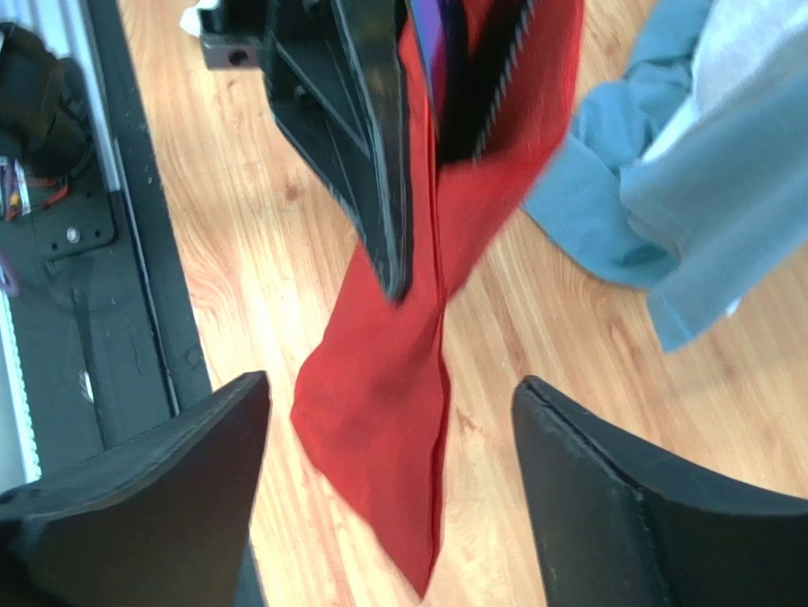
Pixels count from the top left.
gripper tip distance to the blue cloth near <699, 175> ... 303 millimetres.
